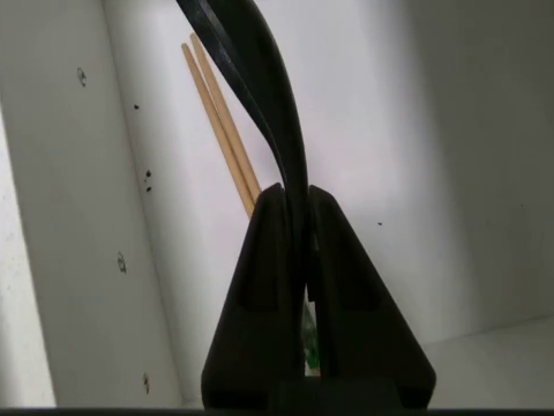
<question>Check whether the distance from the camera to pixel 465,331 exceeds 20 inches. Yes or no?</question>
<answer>No</answer>
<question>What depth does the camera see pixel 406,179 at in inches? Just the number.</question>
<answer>10.2</answer>
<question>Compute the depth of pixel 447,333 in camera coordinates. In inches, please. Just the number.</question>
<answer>9.9</answer>
